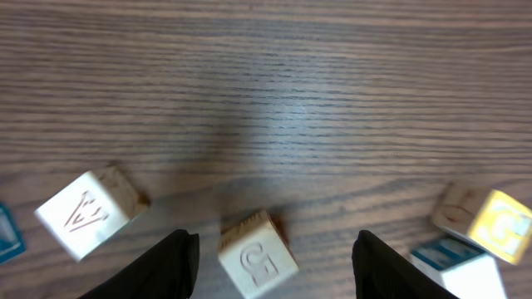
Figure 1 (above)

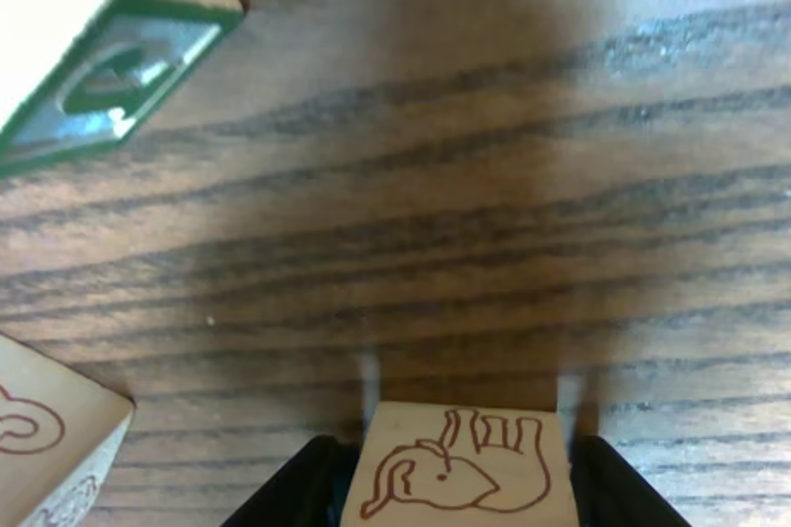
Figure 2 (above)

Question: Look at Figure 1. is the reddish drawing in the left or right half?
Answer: Left.

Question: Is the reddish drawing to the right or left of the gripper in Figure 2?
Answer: Left.

